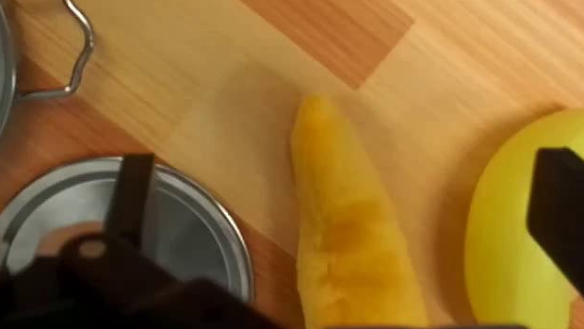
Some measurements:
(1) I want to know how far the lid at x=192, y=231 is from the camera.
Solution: 9.6 inches
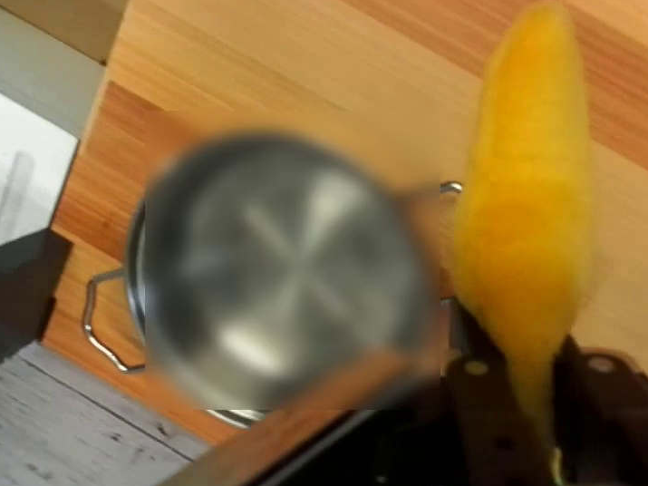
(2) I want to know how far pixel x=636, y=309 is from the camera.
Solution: 8.2 inches
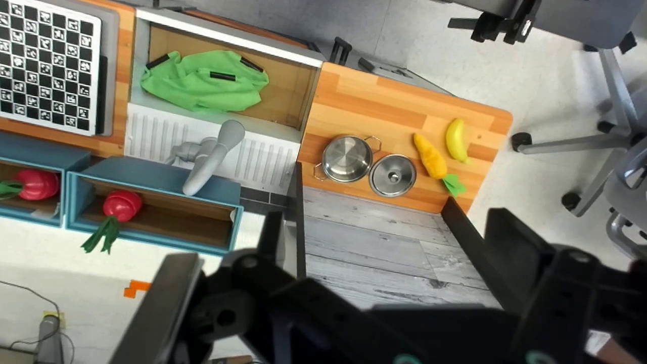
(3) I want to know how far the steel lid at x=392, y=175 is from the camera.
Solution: 30.7 inches
